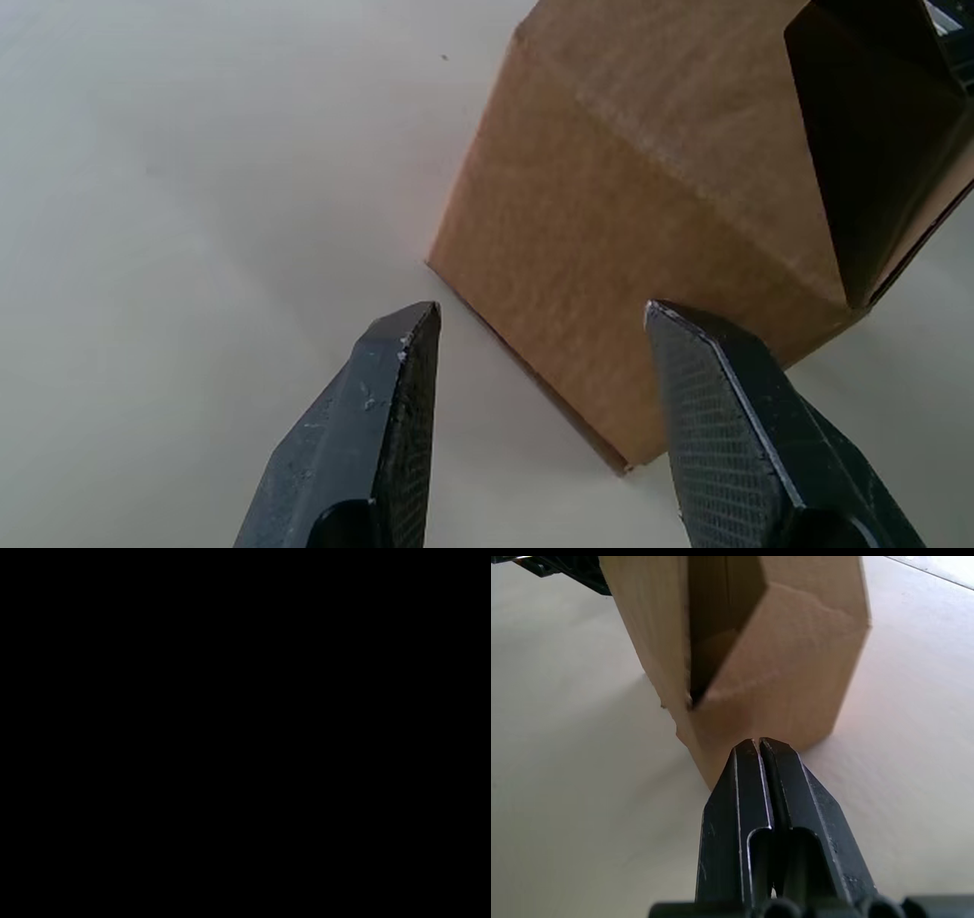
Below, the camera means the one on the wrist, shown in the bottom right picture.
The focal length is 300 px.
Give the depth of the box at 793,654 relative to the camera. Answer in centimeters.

Looks like 8.7 centimeters.

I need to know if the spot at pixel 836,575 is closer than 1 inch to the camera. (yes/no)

No

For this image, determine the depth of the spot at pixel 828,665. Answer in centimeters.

Looks like 9.8 centimeters.

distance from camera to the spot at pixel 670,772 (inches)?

About 5.3 inches from the camera.

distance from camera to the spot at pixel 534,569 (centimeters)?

17.2 centimeters from the camera.

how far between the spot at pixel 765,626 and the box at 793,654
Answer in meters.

The distance is about 0.012 meters.

